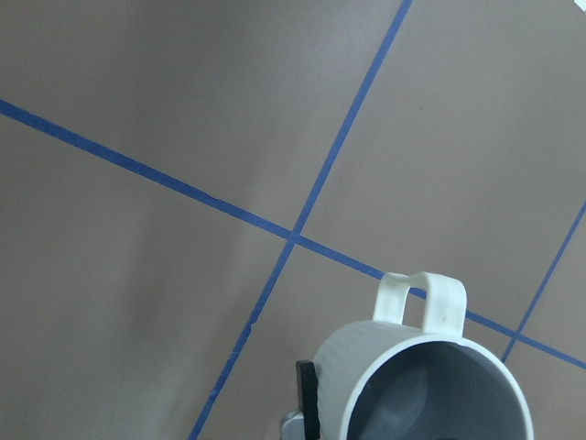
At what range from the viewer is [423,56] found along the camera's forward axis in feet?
1.478

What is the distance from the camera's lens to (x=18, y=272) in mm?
358

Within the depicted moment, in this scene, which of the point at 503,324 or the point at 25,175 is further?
the point at 503,324

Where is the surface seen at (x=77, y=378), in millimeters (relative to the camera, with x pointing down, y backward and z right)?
(146, -396, -202)

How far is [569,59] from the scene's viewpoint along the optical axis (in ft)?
1.725

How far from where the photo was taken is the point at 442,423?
0.698ft

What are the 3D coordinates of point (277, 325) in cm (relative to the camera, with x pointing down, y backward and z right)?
(11.3, -46.3, -1.7)

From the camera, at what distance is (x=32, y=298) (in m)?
0.366

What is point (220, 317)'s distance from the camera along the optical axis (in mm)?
436

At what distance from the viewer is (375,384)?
22.0cm

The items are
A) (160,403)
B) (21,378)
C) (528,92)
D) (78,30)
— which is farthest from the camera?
(528,92)

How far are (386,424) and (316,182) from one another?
0.870ft

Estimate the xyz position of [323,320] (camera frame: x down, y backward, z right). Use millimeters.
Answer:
(112, -483, 35)

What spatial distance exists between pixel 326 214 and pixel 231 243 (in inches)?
4.16

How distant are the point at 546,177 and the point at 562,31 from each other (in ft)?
0.585

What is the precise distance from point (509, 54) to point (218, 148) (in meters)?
0.357

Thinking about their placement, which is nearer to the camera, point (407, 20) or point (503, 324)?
point (407, 20)

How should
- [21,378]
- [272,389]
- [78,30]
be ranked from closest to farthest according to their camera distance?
[78,30] → [21,378] → [272,389]

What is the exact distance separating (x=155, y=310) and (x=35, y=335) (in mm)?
102

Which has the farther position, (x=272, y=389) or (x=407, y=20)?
(x=272, y=389)

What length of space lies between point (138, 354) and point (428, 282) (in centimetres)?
32.4

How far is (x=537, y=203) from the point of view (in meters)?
0.564

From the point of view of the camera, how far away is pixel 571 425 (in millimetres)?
722
